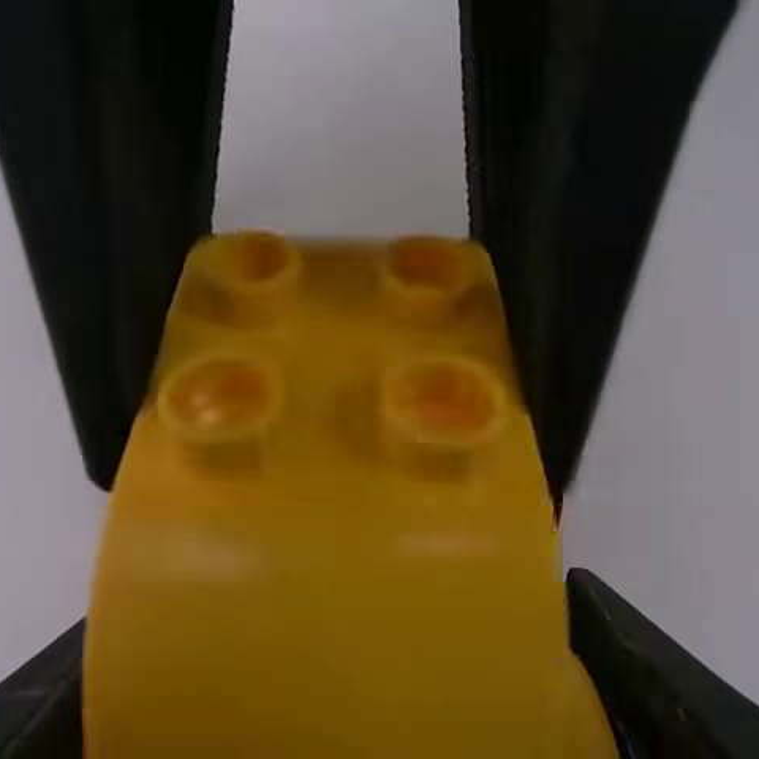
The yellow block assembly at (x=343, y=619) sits 0.05 meters from the gripper's fingertips.
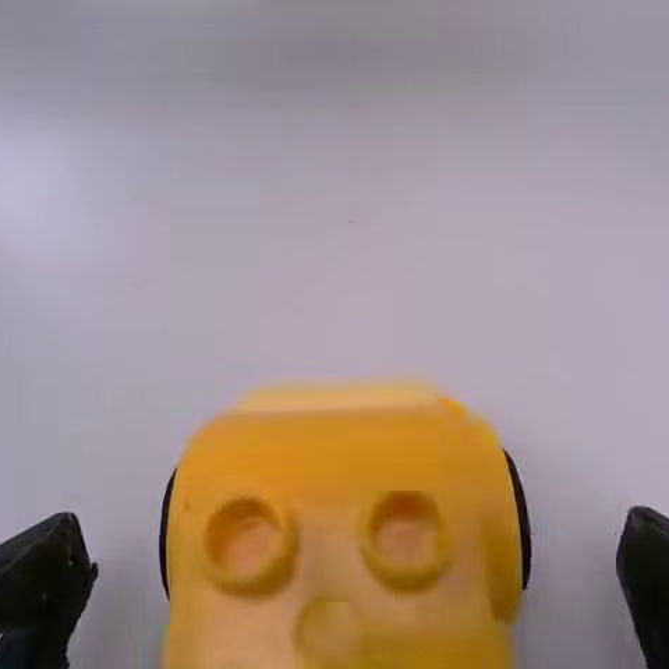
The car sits 0.02 meters from the gripper's fingertips.
